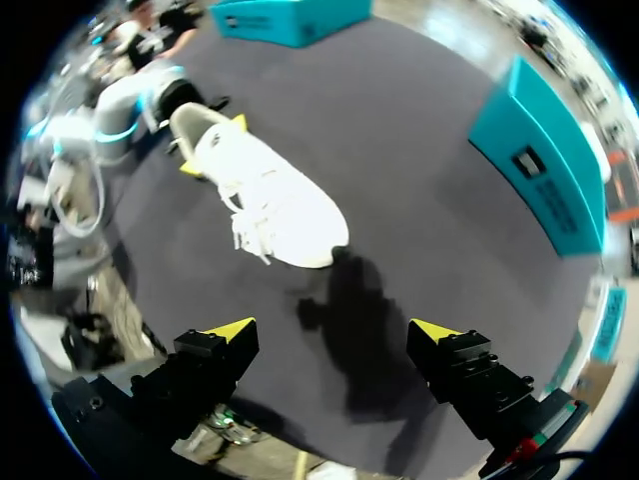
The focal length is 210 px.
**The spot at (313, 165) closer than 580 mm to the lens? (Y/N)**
Y

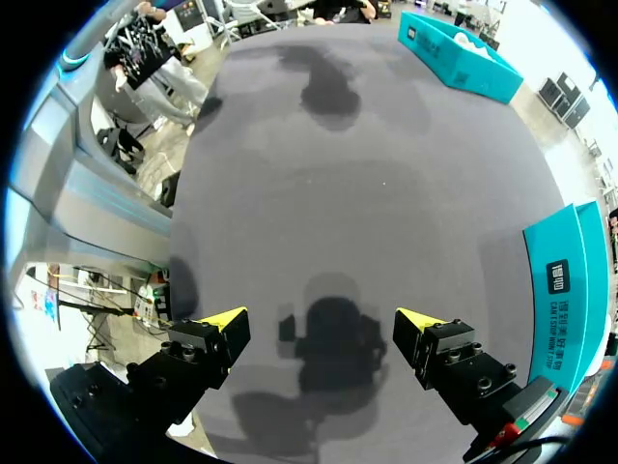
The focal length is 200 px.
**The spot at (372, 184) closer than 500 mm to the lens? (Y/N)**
Y

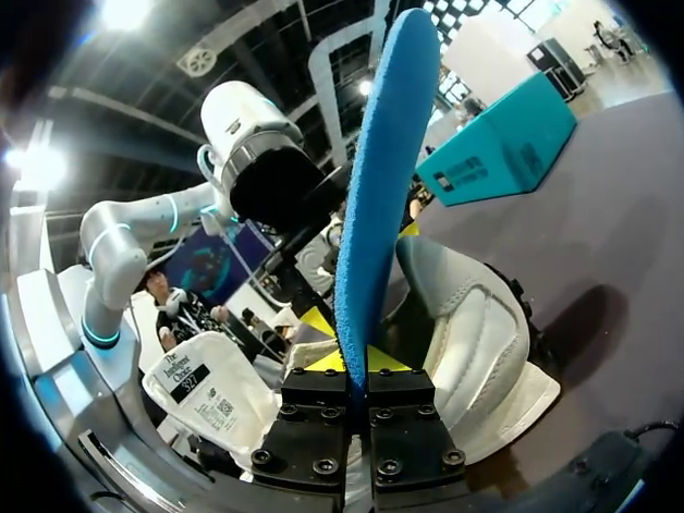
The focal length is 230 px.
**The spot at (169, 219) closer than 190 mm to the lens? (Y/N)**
N

